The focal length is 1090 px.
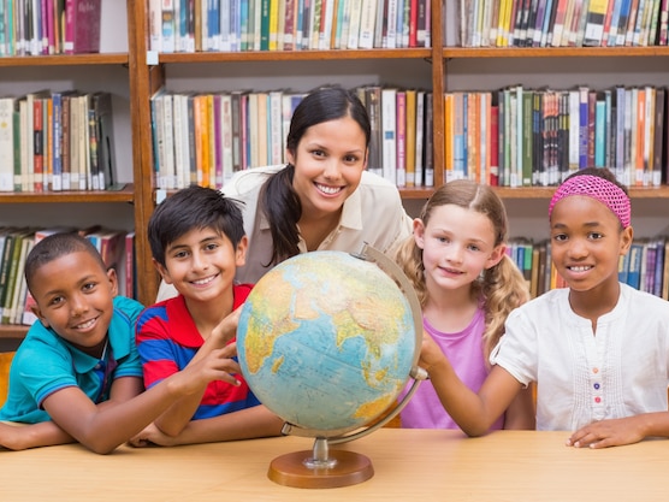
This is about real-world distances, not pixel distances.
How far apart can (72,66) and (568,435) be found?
2.93 meters

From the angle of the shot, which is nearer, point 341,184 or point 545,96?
point 341,184

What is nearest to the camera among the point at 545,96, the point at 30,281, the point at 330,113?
the point at 30,281

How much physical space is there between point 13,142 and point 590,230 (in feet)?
8.62

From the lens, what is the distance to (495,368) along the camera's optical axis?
7.98 ft

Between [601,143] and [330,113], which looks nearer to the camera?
[330,113]

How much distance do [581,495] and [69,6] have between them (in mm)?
2985

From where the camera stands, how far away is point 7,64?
13.7 feet

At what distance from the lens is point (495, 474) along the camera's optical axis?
205 cm

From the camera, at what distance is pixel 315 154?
2.99 metres

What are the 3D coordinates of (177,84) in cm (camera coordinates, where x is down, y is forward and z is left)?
(-68, 445, 64)

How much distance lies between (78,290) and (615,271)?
3.93 feet

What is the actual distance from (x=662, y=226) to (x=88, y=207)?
236 centimetres

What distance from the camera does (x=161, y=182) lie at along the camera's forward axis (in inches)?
164

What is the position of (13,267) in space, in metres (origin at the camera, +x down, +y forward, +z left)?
(0.07, 4.31, 1.27)

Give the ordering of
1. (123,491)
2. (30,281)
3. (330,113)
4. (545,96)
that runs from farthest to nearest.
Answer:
(545,96) > (330,113) > (30,281) > (123,491)

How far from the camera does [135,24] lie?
4.03 metres

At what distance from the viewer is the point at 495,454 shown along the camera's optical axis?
2176 mm

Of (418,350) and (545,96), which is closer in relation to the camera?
(418,350)

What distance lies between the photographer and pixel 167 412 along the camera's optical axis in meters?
2.22

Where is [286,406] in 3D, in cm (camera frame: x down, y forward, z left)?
(27, 190, 8)

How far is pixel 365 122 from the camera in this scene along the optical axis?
3.03 metres

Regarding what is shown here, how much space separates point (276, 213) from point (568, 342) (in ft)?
3.28
